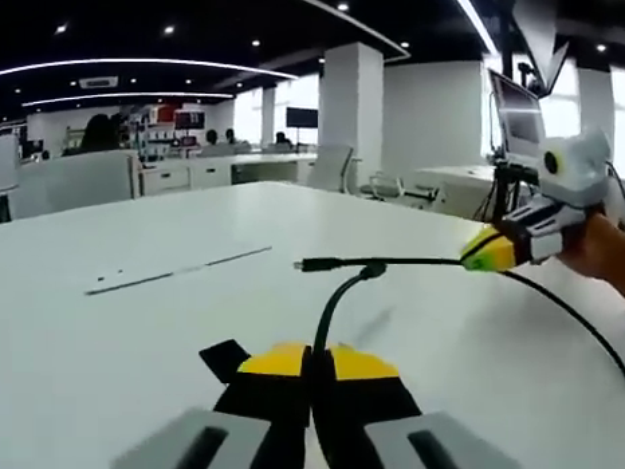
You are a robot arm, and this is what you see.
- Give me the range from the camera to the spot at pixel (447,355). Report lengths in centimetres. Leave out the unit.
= 21.0
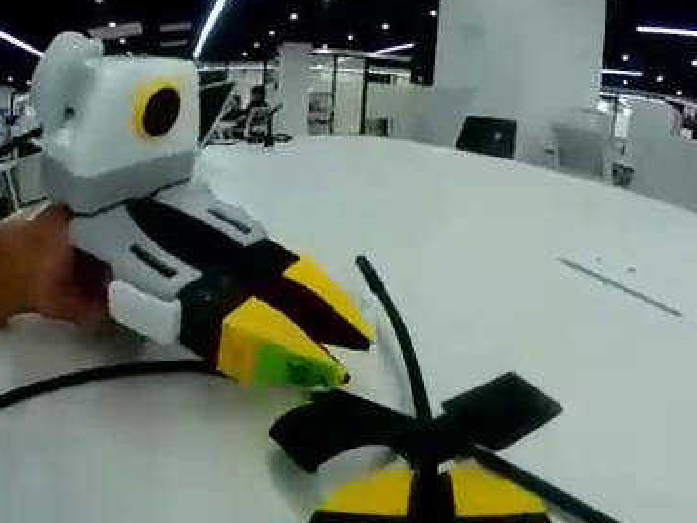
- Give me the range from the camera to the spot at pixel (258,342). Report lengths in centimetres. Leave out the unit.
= 13.5
